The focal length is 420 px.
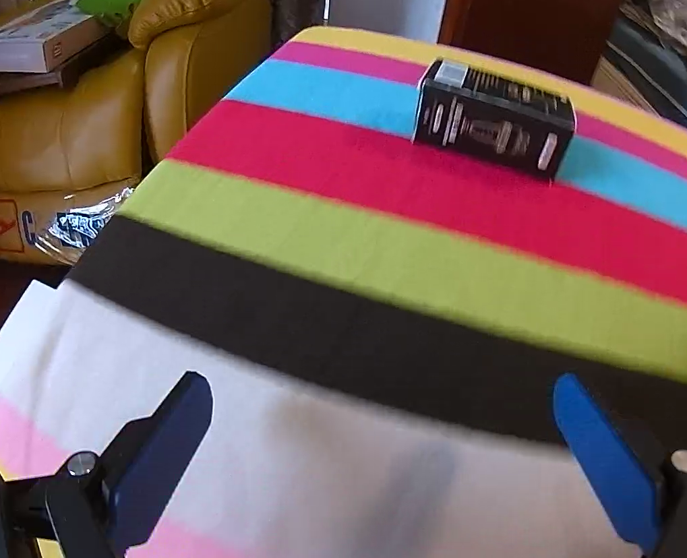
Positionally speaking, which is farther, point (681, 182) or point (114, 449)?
point (681, 182)

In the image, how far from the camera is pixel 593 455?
83 mm

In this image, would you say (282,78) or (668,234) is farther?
(282,78)

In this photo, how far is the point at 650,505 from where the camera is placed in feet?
0.180

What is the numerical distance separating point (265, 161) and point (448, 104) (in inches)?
4.01

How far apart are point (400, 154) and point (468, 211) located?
52 millimetres

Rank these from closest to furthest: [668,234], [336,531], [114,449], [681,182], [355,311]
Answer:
[114,449] → [336,531] → [355,311] → [668,234] → [681,182]

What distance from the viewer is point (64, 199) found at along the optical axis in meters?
0.809

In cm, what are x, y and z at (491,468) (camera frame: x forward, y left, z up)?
(12.5, -4.9, -6.6)

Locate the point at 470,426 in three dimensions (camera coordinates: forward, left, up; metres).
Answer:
(0.134, -0.044, -0.052)

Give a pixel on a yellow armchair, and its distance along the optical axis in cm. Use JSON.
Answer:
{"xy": [116, 73], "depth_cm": 69.3}

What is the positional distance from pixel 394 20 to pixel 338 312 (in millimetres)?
1403

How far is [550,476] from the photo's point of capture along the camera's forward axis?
0.399 feet

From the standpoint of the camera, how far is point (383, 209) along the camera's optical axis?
0.193m

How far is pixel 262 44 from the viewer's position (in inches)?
44.00

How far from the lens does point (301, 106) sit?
246 mm

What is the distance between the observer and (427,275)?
172 millimetres

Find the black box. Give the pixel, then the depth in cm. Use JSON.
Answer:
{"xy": [493, 127], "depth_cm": 19.7}

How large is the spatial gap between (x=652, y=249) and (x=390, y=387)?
17.1cm
